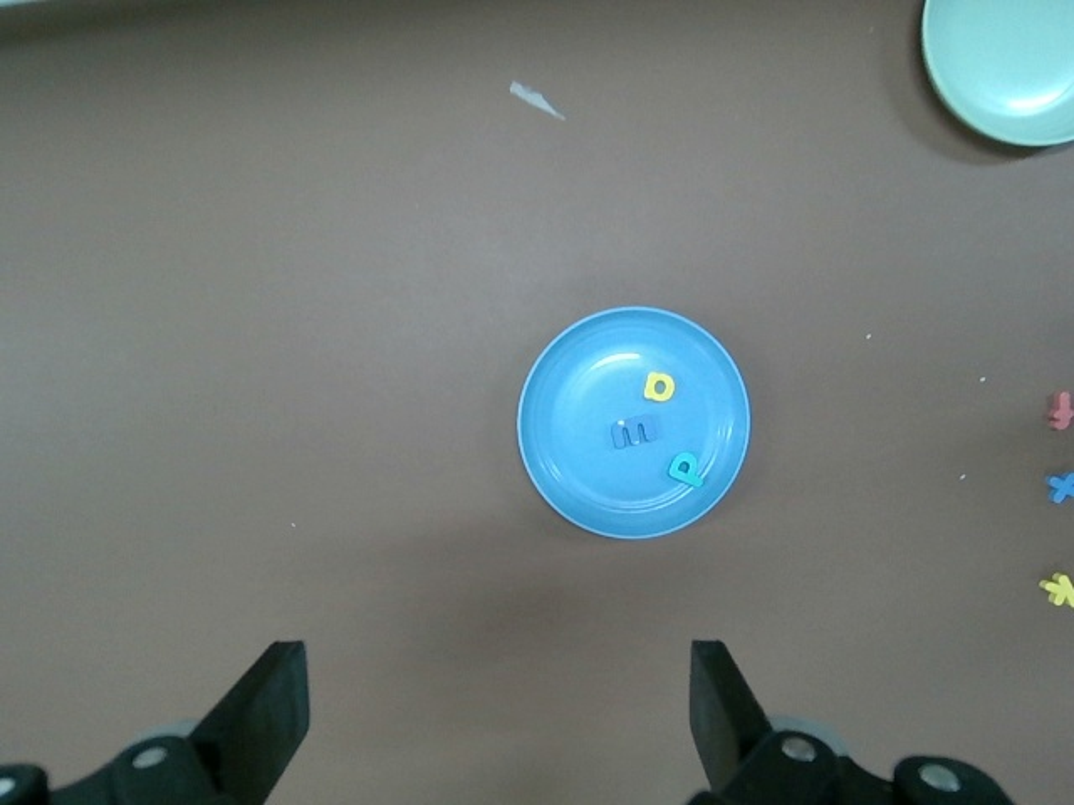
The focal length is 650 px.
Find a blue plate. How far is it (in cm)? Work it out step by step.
Location: (635, 403)
Opposite edges: (517, 422), (749, 422)
Apparent size = 749 - 517 = 232 px
Actual size: about 19.7 cm
Distance from the camera = focal length * actual size / apparent size = 650 * 19.7 / 232 = 55.2 cm
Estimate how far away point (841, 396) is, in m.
0.577
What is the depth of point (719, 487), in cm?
55.9
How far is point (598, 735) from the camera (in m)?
0.594
